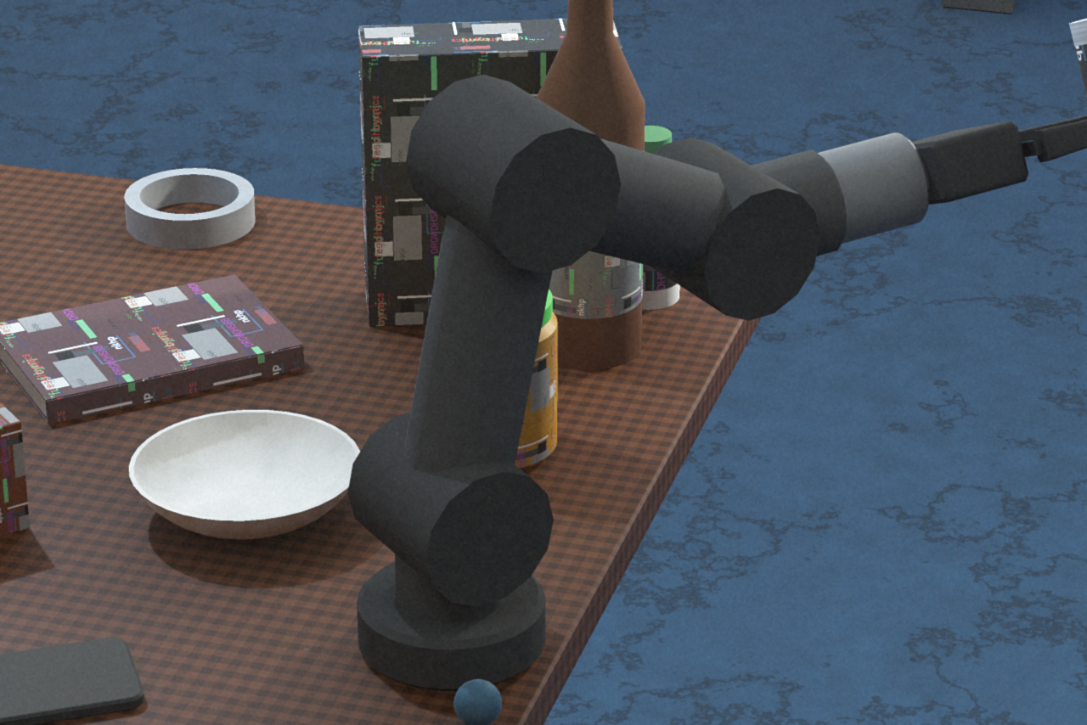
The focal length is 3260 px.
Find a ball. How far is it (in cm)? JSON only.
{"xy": [477, 703], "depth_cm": 186.2}
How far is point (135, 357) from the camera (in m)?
2.261
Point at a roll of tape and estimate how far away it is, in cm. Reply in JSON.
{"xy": [189, 225], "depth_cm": 245.7}
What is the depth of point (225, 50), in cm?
529.3
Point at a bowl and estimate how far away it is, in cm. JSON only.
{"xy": [244, 472], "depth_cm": 214.1}
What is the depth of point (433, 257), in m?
2.326
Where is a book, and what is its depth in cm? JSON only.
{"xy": [145, 348], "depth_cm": 227.4}
